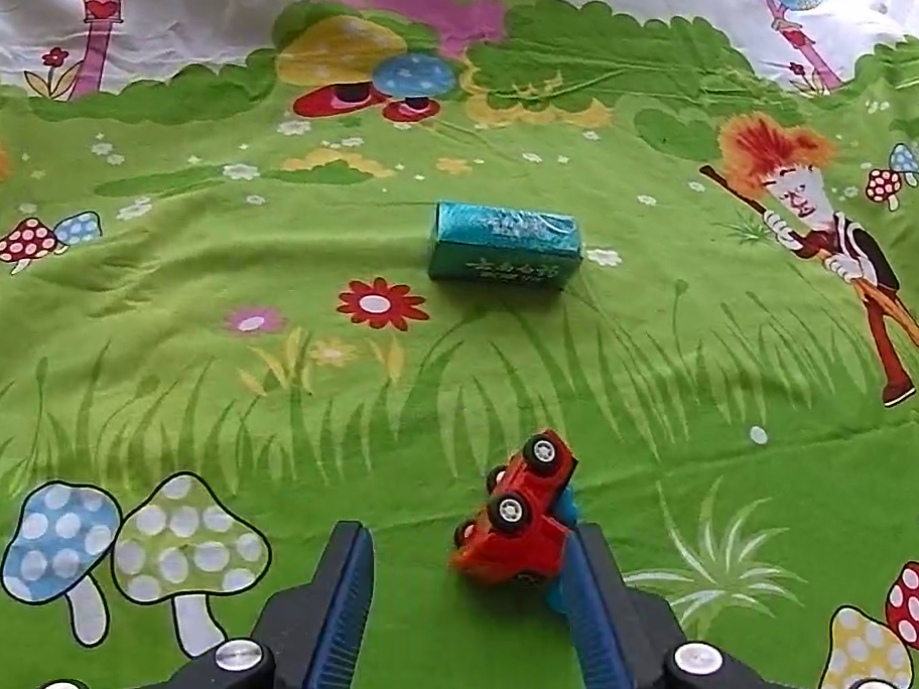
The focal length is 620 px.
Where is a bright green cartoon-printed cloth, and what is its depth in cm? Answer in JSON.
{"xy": [90, 300], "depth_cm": 25.6}
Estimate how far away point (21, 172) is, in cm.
27.6
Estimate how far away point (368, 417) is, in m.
0.248
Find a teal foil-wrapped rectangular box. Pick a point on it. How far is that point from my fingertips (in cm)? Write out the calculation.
Where the fingertips would meet: pixel (461, 538), depth: about 13.1 cm
Teal foil-wrapped rectangular box: pixel (504, 245), depth: about 28.0 cm
Forward = object depth - fingertip depth = 28.0 - 13.1 = 14.9 cm
Right of the fingertips: about 1.9 cm
Down from the fingertips: about -9.5 cm
Total distance = sqrt(forward^2 + right^2 + down^2) = sqrt(14.9^2 + 1.9^2 + (-9.5)^2) = 17.8 cm
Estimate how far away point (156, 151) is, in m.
0.321
